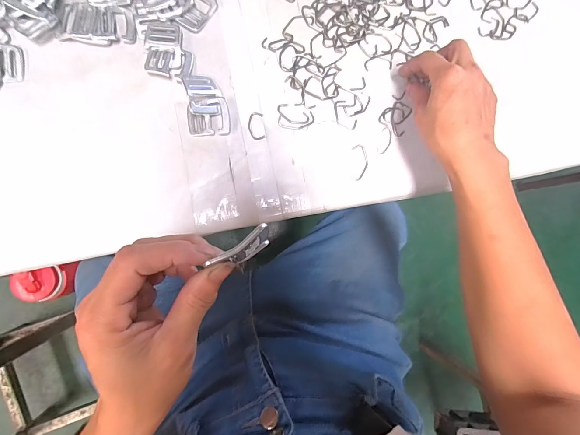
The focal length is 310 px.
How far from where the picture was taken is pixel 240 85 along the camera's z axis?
33.8 cm

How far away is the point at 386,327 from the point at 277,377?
0.577 ft

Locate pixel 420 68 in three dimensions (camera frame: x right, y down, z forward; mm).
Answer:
(128, -147, 309)

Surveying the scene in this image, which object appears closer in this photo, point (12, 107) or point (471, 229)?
point (471, 229)

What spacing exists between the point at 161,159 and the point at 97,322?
210 millimetres

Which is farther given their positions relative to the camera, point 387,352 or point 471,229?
point 387,352

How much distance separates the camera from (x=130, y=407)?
169 mm

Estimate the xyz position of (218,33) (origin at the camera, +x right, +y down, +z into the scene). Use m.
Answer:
(-0.077, -0.200, 0.341)

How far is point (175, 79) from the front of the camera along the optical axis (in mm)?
329

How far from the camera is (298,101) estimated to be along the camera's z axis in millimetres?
345

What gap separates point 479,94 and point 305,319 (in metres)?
0.307

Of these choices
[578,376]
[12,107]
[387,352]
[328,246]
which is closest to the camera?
[578,376]

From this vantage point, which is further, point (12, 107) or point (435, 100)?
point (12, 107)

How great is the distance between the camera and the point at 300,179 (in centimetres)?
34.1

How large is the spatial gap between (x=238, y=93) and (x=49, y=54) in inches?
7.75

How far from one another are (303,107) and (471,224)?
205mm

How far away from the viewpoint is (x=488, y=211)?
0.852 ft

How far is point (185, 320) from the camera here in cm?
17.2

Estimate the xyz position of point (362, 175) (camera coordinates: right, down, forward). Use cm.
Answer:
(8.1, -4.7, 34.9)

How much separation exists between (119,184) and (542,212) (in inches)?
62.14

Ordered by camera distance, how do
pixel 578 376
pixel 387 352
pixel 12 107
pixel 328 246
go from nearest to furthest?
pixel 578 376 < pixel 12 107 < pixel 387 352 < pixel 328 246

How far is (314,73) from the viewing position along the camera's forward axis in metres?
0.347

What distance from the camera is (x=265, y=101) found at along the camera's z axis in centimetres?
34.0
